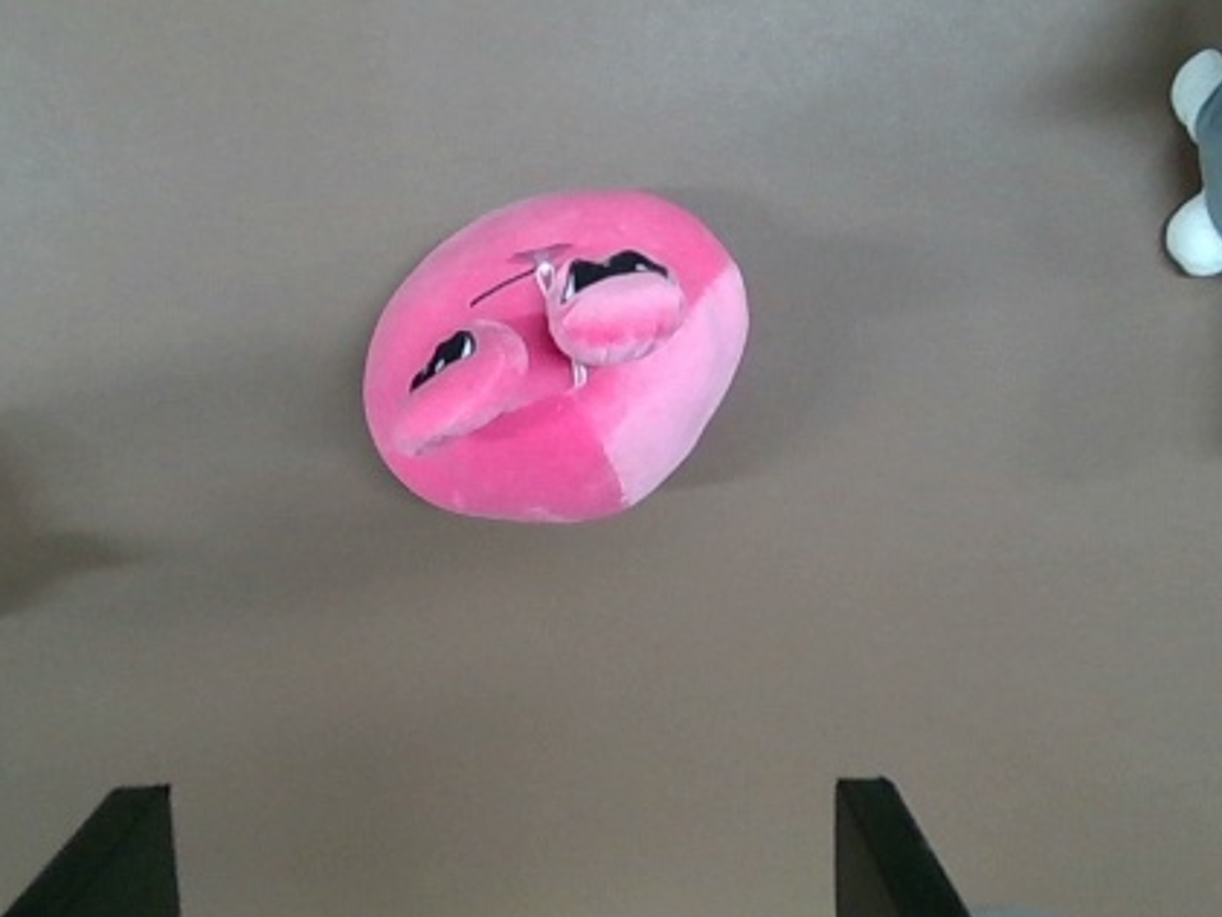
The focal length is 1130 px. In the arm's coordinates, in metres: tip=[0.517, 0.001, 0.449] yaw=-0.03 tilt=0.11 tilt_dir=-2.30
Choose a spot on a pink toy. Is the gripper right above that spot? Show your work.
Pink toy: pixel (552, 358)
Going straight down, the gripper lands at: (600, 391)
Offset right in the image ≈ -0.018 m
Offset up in the image ≈ 0.015 m
Image right, in the arm's axes = (cos(yaw), sin(yaw)) = (cos(-0.03), sin(-0.03)) = (1.000, -0.030)
Image up, in the arm's axes = (-sin(yaw), cos(yaw)) = (0.030, 1.000)
Move = offset right × image right + offset up × image up = -0.018 × (1.000, -0.030) + 0.015 × (0.030, 1.000) = (-0.018, 0.016) m
Target = tip + move = (0.517, 0.001) + (-0.018, 0.016) = (0.499, 0.017) m
Length of the move = √((-0.018)² + 0.016²) = 0.024 m
Lined up (within 0.02 m)? 0.024 ≥ 0.02, so no
